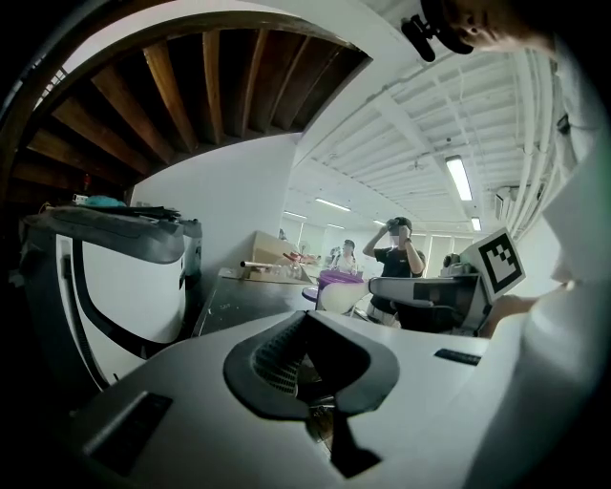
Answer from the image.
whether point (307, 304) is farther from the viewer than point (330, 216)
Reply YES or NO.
NO

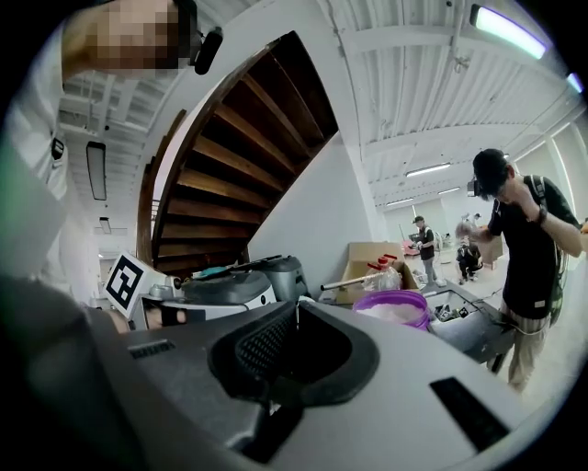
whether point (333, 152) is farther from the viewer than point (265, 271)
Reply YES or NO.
YES

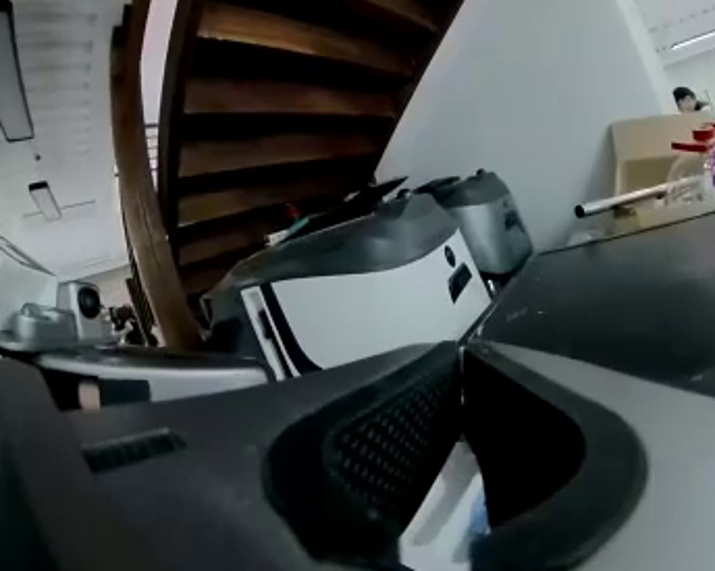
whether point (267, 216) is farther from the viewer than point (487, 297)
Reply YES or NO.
YES

